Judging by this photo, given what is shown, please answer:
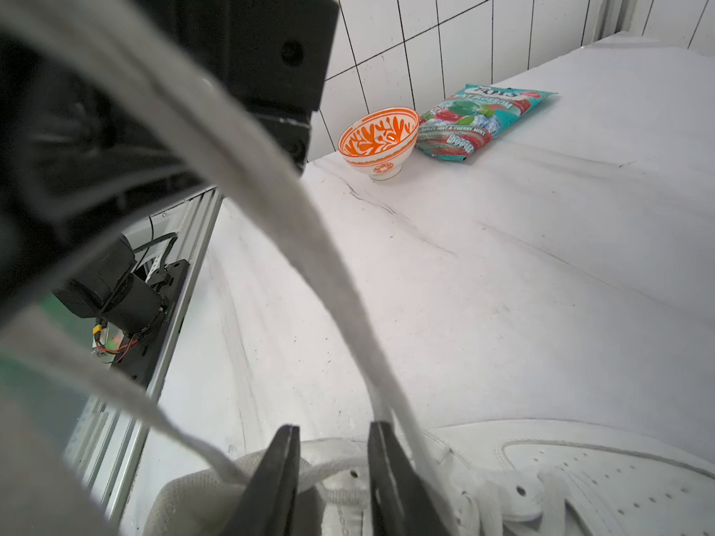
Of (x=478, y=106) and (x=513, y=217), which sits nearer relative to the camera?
(x=513, y=217)

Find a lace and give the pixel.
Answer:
(310, 241)

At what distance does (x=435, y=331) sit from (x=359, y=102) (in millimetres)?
429

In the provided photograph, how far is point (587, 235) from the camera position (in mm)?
292

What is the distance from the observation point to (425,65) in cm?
51.8

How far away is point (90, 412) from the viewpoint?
343mm

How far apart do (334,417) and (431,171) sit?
0.32 m

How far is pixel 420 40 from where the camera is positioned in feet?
1.62

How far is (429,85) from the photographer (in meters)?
0.54

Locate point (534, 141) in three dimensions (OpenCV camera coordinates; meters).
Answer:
(0.217, -0.146, 0.392)

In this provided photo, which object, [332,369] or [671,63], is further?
[671,63]

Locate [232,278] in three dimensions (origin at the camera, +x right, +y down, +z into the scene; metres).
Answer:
(-0.182, 0.013, 0.417)

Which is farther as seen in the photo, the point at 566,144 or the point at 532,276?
the point at 566,144

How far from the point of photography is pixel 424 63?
1.690 feet

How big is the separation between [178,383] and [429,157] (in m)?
0.43

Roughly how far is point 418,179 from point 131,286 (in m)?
0.40

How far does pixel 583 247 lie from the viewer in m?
0.29

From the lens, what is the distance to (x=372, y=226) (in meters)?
0.39
